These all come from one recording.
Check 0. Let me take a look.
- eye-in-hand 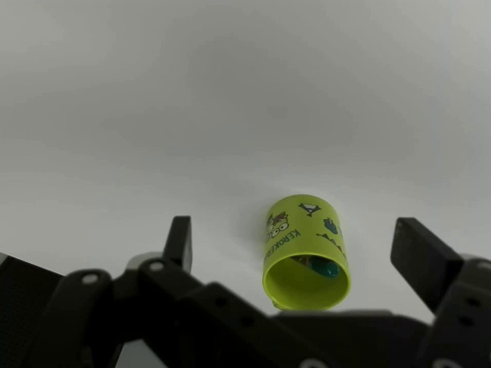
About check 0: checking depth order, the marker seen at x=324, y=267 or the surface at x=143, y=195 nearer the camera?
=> The marker seen at x=324, y=267 sits closer.
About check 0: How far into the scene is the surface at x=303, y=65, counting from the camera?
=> Estimated at 13.6in.
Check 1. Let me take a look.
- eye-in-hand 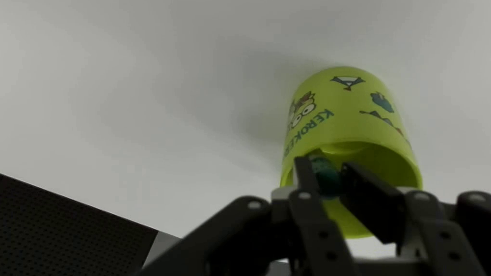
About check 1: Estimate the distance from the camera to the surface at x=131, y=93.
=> The camera is 12.0in from the surface at x=131, y=93.
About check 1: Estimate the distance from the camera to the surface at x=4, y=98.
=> The camera is 13.1in from the surface at x=4, y=98.
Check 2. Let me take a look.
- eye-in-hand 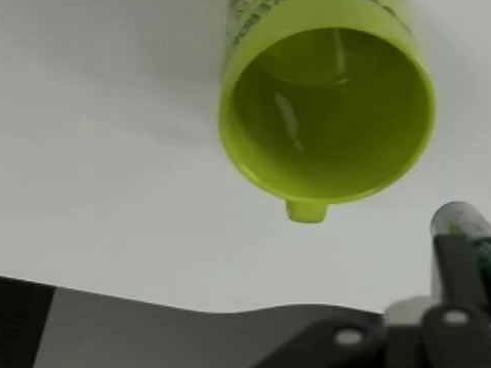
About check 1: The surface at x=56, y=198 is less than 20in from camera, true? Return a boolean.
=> False
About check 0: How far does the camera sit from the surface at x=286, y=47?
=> Its depth is about 13.3in.
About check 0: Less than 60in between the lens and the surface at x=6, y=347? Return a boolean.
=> True
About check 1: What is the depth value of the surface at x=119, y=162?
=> About 14.1in.
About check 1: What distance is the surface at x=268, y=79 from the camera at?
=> About 10.9in from the camera.
